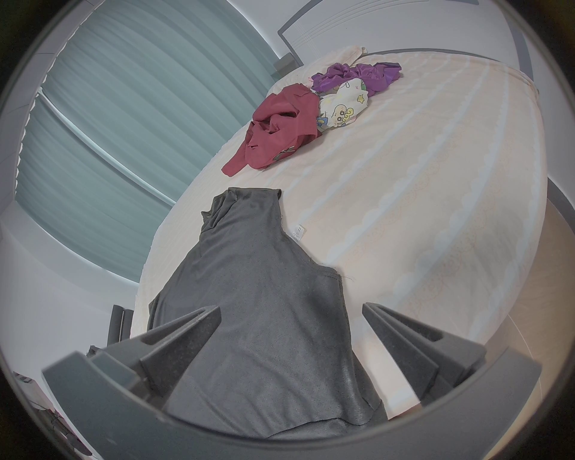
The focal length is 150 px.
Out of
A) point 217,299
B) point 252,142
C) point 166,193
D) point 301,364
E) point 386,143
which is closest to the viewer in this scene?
point 301,364

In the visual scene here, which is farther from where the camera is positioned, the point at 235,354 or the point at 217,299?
the point at 217,299

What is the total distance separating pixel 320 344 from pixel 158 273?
741 millimetres

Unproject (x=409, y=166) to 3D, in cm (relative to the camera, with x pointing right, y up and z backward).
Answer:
(15.9, 8.2, -15.9)

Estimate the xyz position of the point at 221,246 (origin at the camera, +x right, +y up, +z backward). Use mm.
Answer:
(-135, -34, -307)

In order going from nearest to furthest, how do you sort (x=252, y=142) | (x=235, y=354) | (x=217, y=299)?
(x=235, y=354)
(x=217, y=299)
(x=252, y=142)

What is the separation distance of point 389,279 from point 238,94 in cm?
172.1

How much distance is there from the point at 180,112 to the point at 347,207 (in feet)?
5.374

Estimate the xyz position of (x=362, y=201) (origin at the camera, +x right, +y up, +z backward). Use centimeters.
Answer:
(9.5, 3.6, -18.0)

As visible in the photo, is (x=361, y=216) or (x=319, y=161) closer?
(x=361, y=216)

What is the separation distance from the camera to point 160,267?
1.908 ft

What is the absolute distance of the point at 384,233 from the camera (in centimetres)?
14.6

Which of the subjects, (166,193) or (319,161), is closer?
(319,161)

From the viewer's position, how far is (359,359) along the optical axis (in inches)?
4.06

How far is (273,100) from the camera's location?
0.341 m

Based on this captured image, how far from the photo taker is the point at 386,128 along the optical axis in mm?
208

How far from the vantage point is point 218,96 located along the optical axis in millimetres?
1050

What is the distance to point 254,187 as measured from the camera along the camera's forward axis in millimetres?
356

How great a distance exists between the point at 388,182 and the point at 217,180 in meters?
0.619

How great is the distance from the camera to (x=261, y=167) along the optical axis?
0.354m

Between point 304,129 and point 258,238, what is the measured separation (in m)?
0.214

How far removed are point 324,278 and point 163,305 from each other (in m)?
0.492

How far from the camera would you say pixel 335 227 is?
0.186 metres
